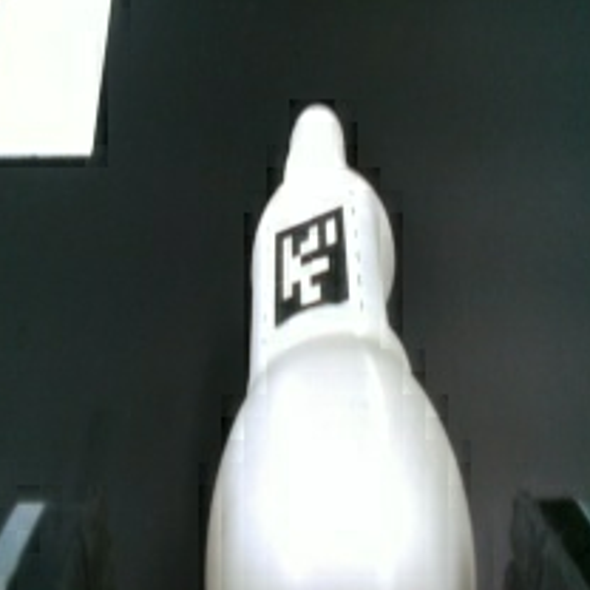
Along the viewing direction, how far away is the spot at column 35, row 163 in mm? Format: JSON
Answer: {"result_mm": 177}
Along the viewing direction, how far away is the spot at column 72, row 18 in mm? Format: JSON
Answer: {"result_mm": 204}
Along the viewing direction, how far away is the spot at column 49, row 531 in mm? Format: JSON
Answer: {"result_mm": 73}
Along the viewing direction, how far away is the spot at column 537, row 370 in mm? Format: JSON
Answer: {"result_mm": 160}
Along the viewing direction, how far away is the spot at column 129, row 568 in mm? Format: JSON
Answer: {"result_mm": 131}
